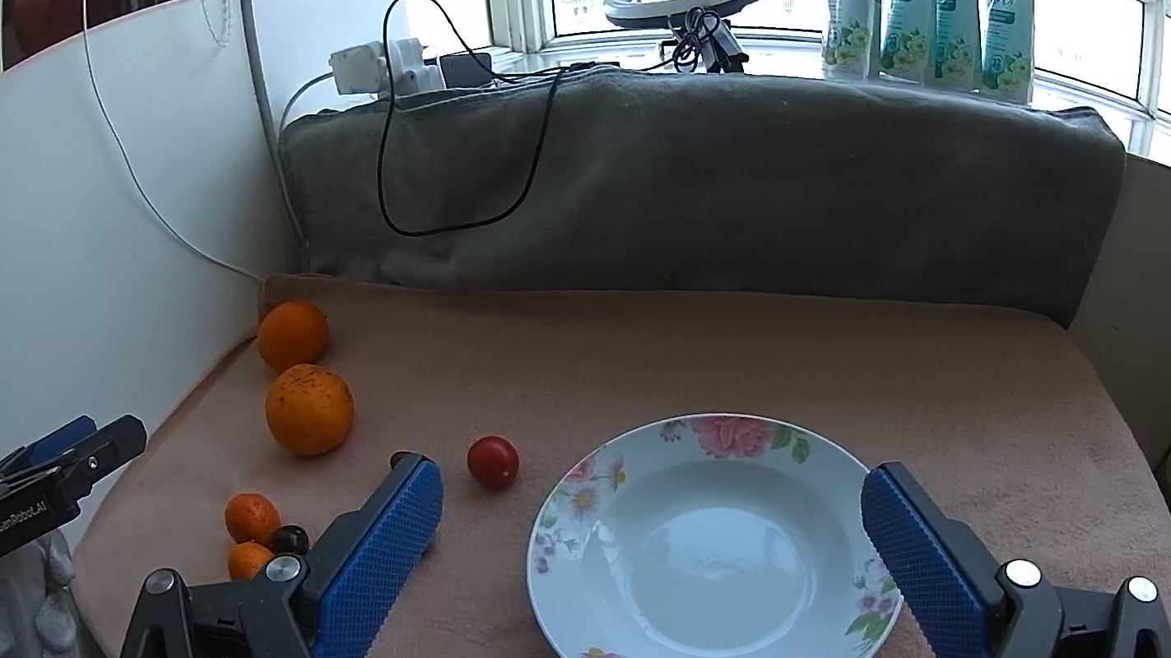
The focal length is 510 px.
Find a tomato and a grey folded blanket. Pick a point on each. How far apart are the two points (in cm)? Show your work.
Tomato: at (491, 461), depth ≈ 28.5 cm
Grey folded blanket: at (727, 185), depth ≈ 36.8 cm
Offset across the image ≈ 24.0 cm
Depth offset = 36.8 − 28.5 = 8.3 cm
Distance = √(offset across the image² + depth offset²) = √(24.0² + 8.3²) = 25.4 cm
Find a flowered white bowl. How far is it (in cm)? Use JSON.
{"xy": [562, 539], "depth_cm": 23.5}
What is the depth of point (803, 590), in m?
0.22
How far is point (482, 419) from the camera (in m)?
0.34
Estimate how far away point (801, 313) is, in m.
0.41
